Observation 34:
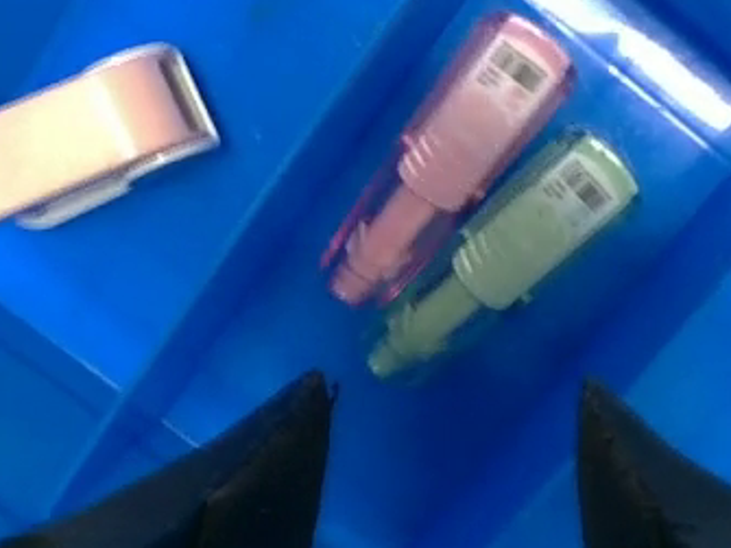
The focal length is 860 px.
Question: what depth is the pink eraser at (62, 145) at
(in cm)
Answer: roughly 19.6 centimetres

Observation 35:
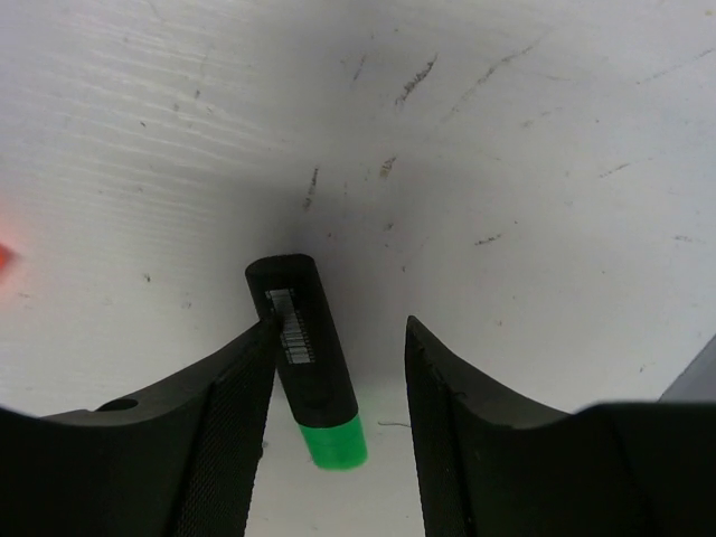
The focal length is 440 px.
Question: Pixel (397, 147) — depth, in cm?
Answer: roughly 13.4 centimetres

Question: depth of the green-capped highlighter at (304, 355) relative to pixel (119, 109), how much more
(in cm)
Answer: roughly 3.7 centimetres

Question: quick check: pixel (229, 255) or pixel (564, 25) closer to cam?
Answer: pixel (564, 25)

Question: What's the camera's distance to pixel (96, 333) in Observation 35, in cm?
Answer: roughly 16.1 centimetres

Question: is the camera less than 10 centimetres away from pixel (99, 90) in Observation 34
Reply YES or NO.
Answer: NO

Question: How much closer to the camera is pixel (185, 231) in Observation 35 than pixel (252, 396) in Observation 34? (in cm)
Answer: 10.2 centimetres

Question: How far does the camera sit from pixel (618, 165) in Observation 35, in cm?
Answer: roughly 14.4 centimetres

